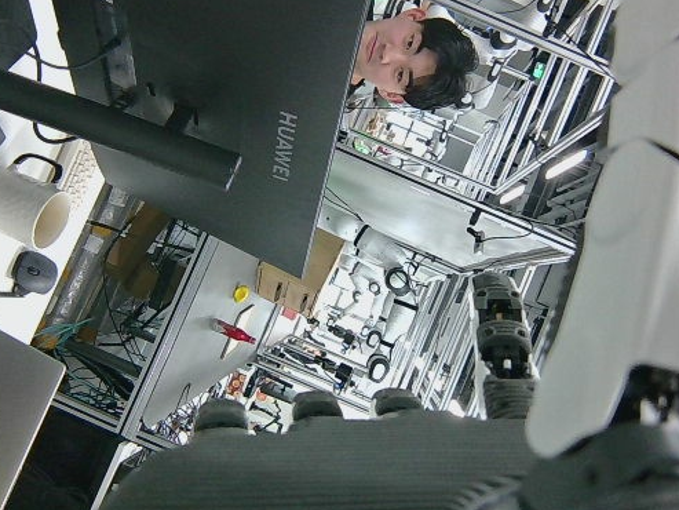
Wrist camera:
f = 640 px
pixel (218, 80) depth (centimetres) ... 63.2
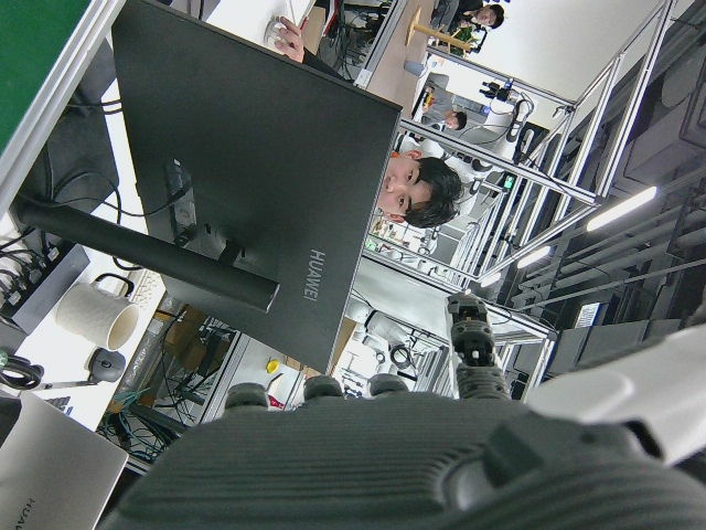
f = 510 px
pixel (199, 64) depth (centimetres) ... 50.6
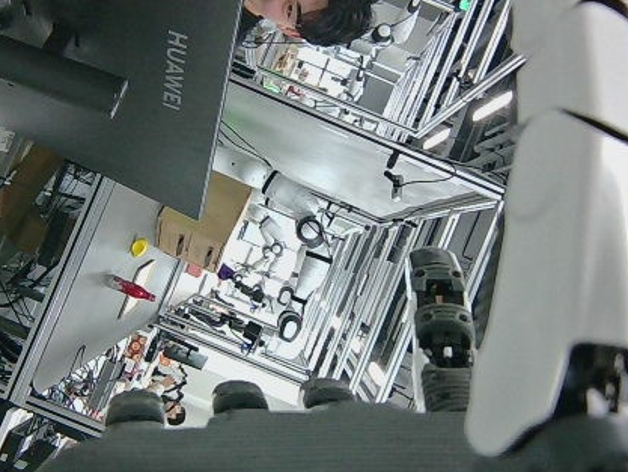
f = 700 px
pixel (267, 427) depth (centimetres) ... 11.0
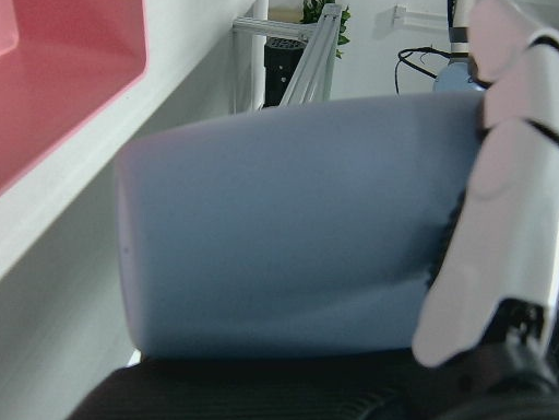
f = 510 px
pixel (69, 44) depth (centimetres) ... 39.5
